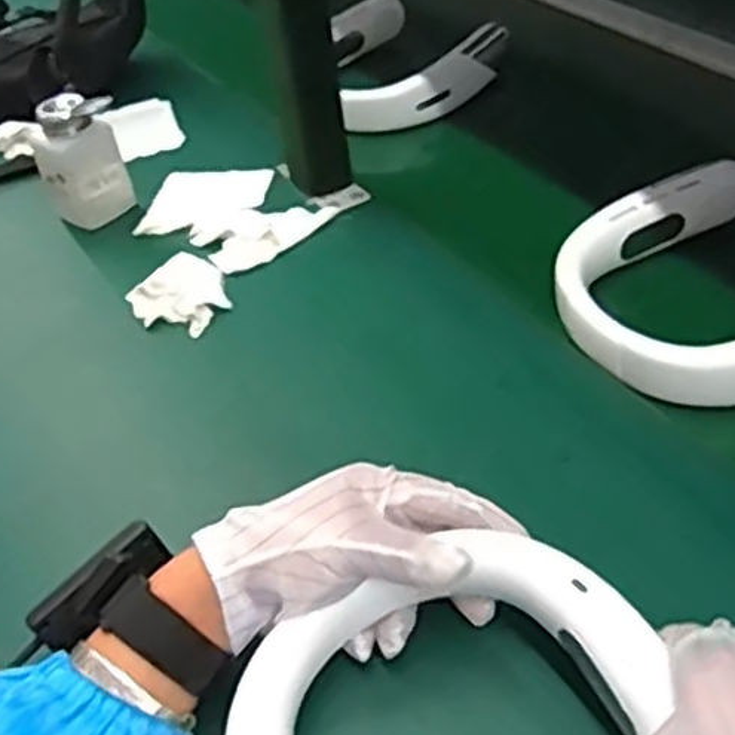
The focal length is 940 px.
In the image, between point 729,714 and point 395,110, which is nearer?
point 729,714

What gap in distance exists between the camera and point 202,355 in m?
0.670

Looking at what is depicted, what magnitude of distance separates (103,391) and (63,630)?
237 millimetres

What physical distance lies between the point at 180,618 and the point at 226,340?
27.0 centimetres

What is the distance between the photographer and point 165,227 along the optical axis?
78.1cm

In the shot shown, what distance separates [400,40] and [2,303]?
70.4 centimetres

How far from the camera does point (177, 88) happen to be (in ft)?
3.309

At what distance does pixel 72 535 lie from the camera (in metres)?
0.599

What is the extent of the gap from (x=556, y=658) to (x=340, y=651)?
105mm

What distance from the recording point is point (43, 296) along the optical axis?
72.4 cm

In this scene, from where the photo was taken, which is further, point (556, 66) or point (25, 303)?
point (556, 66)

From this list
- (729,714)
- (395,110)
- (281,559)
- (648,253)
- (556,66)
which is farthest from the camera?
(556,66)

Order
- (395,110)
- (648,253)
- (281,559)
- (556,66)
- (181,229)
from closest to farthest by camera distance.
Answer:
(281,559), (648,253), (181,229), (395,110), (556,66)

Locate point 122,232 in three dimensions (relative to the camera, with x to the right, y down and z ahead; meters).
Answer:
(-0.206, -0.115, 0.796)

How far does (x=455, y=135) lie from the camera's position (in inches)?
35.28

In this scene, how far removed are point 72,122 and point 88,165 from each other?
36 millimetres

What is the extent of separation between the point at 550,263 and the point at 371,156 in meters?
0.290

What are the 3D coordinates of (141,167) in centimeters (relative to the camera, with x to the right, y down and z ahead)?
(-20.9, -18.7, 86.9)

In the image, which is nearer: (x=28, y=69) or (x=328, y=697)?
(x=328, y=697)

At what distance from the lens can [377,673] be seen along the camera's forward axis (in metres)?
0.464

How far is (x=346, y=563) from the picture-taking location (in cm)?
42.9

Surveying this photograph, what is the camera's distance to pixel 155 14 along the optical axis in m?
1.459

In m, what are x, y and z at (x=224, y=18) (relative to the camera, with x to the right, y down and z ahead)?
(-0.232, -0.566, 1.492)
